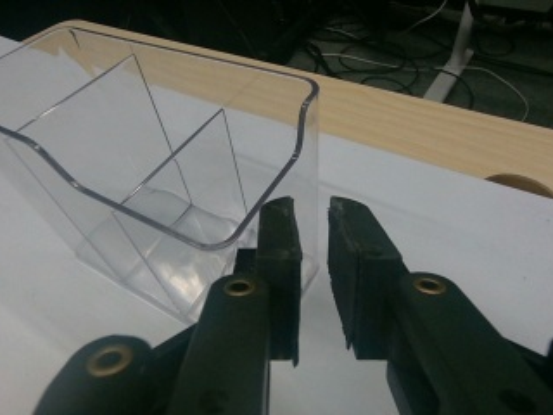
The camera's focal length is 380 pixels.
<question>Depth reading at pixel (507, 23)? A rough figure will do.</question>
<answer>161 cm</answer>
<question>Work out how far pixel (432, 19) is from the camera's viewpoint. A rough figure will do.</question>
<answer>167 cm</answer>
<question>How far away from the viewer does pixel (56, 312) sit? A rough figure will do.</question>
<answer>19 cm</answer>
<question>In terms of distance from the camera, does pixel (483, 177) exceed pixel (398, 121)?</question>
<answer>nope</answer>
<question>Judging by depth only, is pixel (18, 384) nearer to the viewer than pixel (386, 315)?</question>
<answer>nope</answer>
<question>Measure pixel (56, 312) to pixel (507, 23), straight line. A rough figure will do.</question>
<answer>199 cm</answer>
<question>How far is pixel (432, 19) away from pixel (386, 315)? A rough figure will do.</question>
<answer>193 cm</answer>
